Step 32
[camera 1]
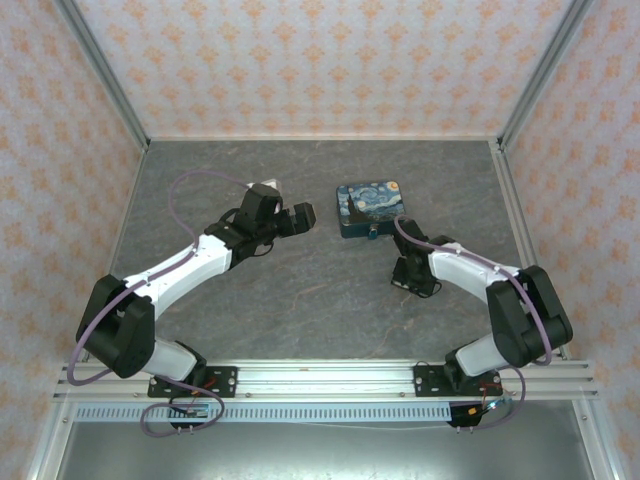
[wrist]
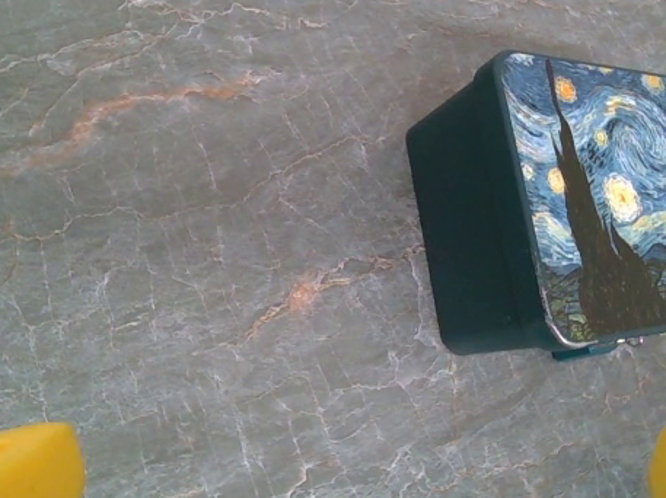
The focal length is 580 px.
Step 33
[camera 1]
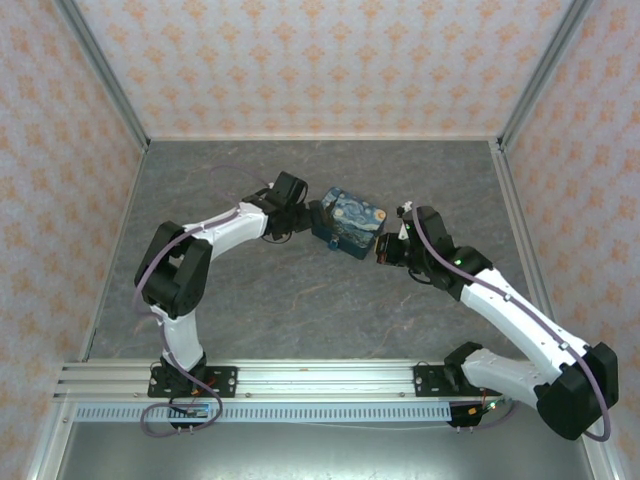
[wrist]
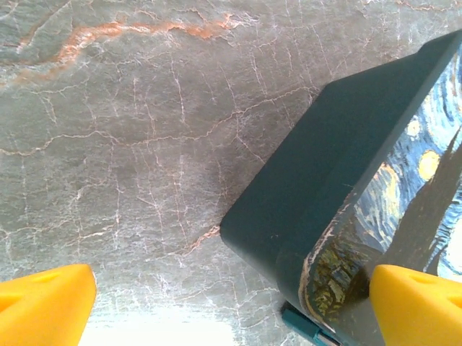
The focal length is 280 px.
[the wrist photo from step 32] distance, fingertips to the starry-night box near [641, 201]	21.8 cm
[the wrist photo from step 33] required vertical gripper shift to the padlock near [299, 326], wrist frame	Down 7.9 cm
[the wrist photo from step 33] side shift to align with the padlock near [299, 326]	Right 4.0 cm
